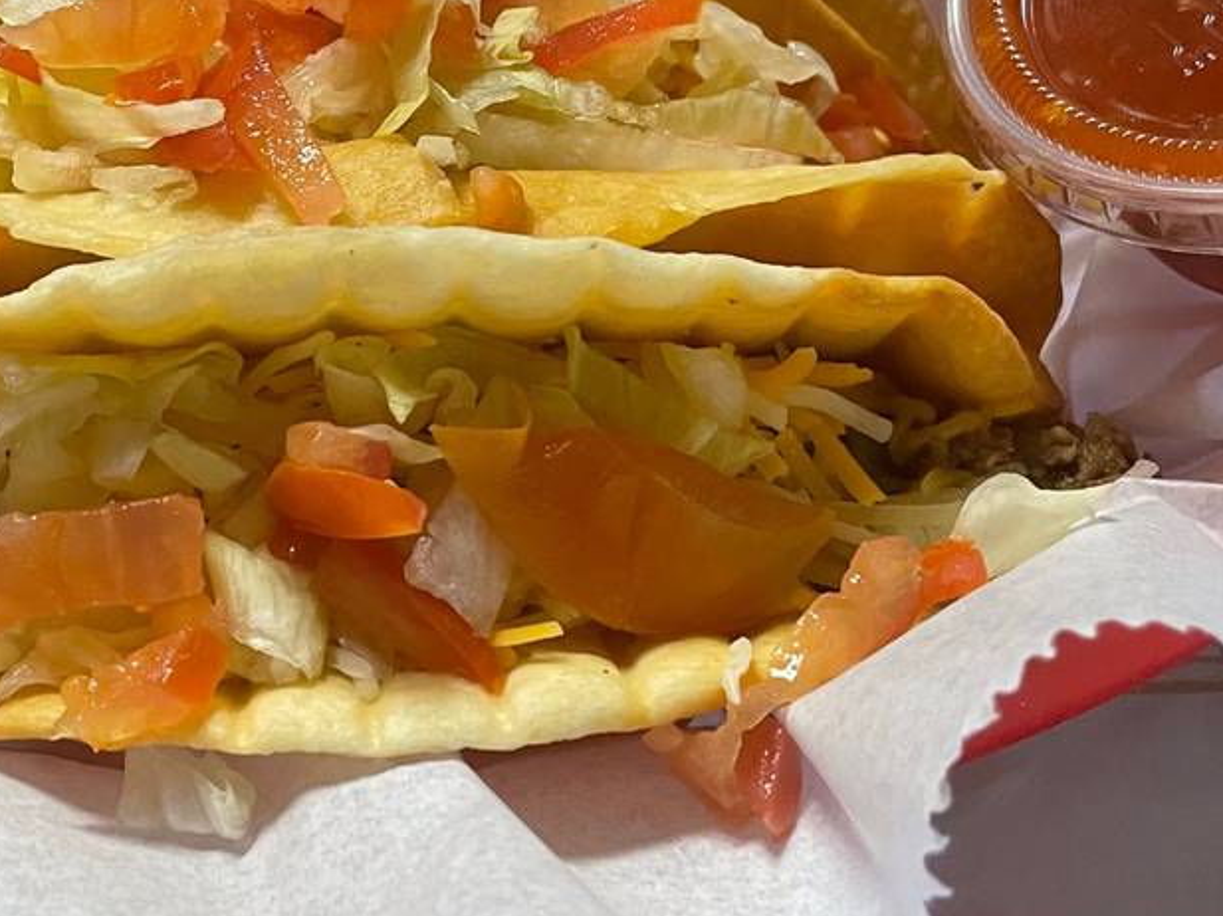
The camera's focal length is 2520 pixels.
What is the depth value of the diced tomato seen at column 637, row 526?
26.5 cm
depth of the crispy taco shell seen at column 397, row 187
27.3 cm
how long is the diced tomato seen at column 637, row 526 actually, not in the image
4.1 cm
